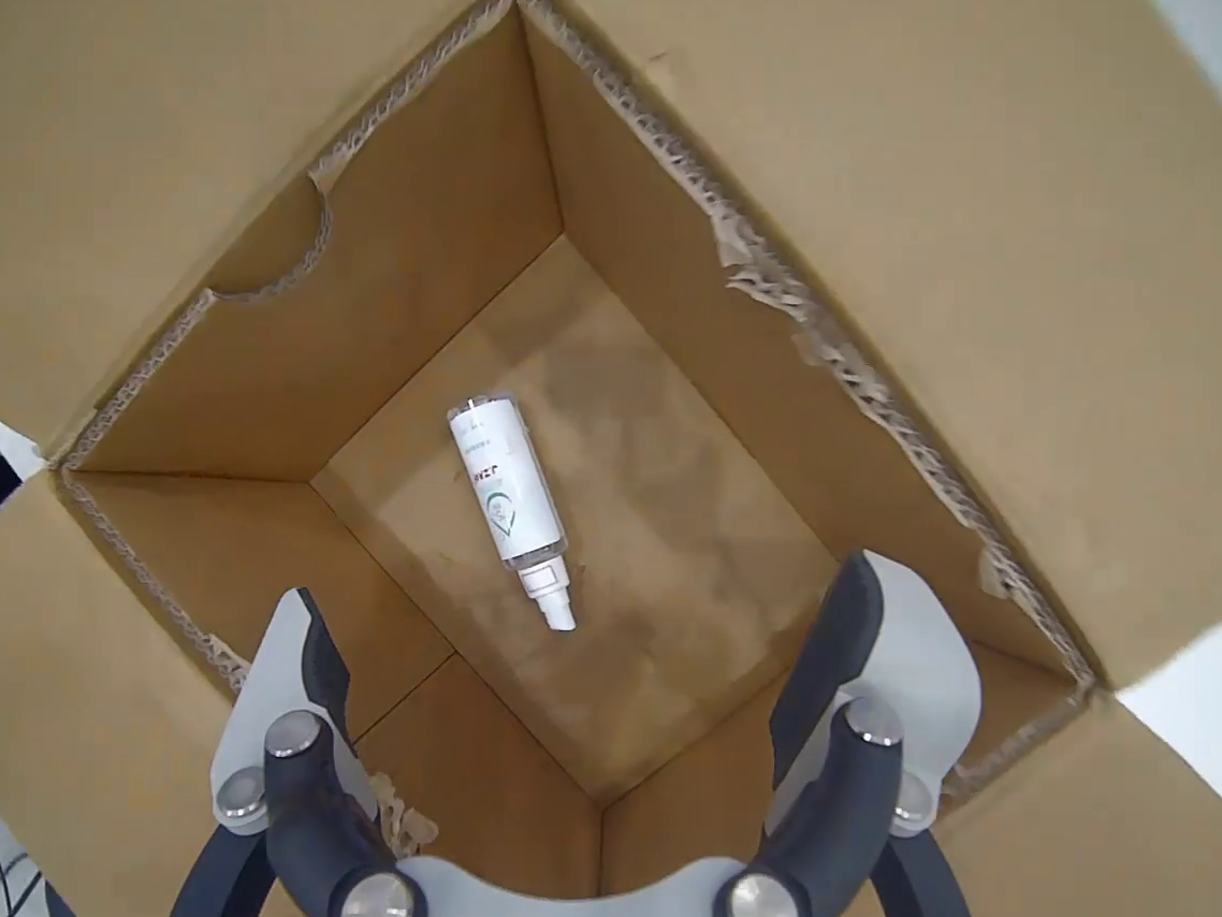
width across the bottle (inches): 1.4
distance camera to the bottle (inches): 10.8
the bottle span (inches): 5.4
